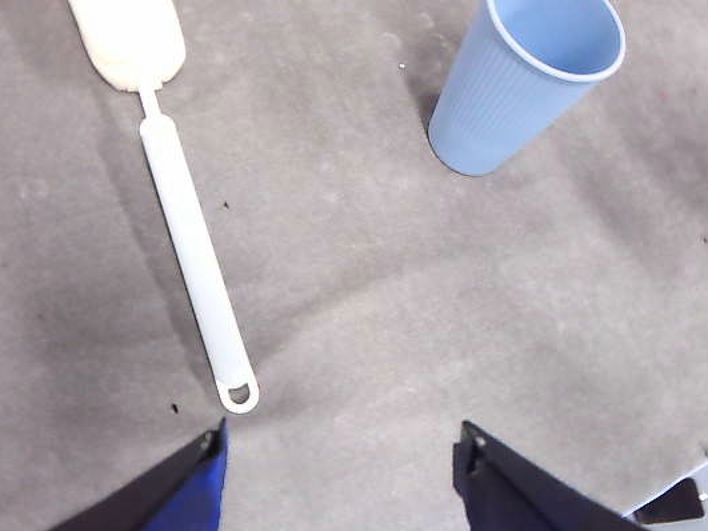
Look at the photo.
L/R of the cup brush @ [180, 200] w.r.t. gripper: left
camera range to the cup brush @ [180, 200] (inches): 12.5
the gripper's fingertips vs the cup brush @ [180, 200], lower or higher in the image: lower
